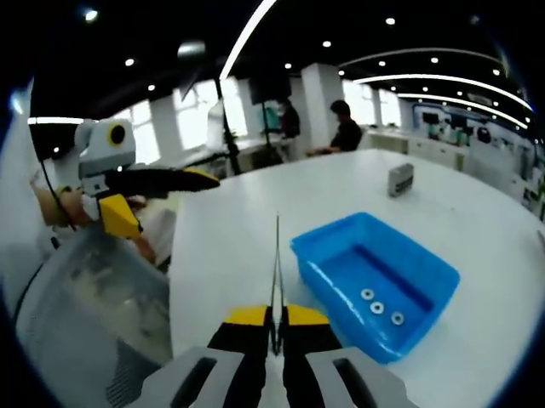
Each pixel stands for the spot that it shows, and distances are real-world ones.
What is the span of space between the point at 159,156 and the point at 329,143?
3805 millimetres

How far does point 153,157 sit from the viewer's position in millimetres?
3262

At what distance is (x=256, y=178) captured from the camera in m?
0.655

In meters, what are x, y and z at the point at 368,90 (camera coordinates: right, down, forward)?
(2.987, -4.097, 4.145)

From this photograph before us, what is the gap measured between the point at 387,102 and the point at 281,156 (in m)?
5.499

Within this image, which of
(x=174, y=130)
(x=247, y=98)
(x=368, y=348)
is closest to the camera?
(x=368, y=348)

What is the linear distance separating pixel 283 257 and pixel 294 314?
0.170 metres

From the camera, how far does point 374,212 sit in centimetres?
32.9

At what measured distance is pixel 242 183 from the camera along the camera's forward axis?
63.2 centimetres

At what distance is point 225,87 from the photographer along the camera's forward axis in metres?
3.231

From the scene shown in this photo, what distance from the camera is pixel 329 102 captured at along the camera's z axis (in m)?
3.234

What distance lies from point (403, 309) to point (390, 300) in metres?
0.020

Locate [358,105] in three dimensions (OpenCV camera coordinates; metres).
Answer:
(2.527, -3.390, 4.255)

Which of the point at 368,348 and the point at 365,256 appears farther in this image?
the point at 365,256

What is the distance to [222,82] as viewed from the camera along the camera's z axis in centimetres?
315.3

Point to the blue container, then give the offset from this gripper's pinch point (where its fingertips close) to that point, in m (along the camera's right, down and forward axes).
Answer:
(336, 246), offset (0.080, -0.022, 0.108)

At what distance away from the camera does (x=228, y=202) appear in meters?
0.486

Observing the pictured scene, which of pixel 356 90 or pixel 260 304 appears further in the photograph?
pixel 356 90

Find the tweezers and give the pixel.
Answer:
(277, 264)
